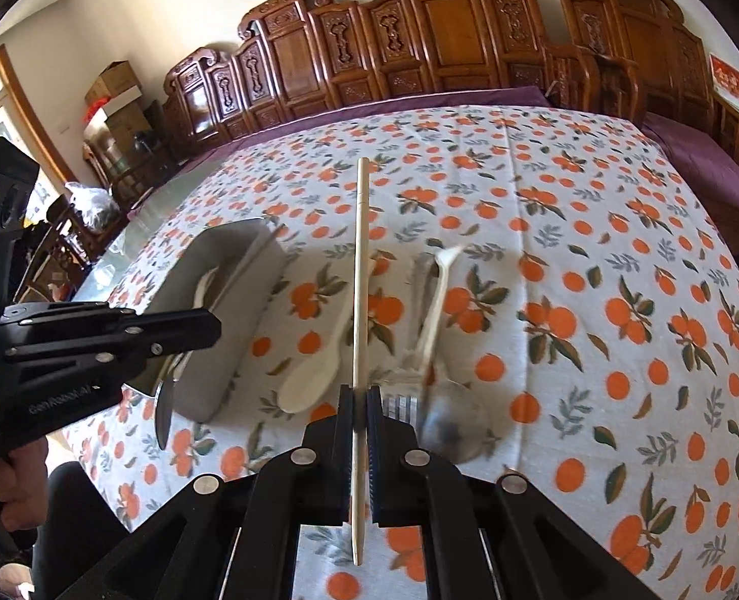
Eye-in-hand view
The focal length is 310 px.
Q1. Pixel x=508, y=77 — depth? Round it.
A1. It's about 87 centimeters away.

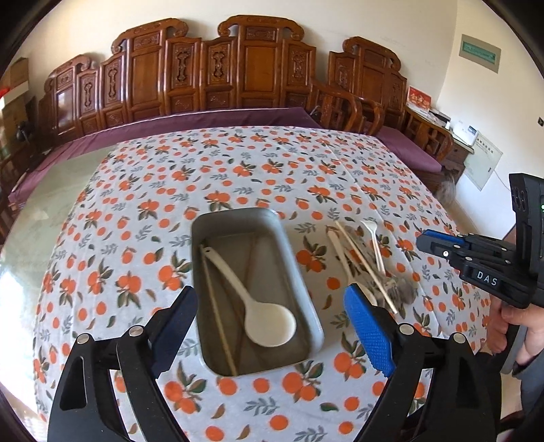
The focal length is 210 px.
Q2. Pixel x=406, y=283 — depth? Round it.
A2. It's about 29 centimeters away.

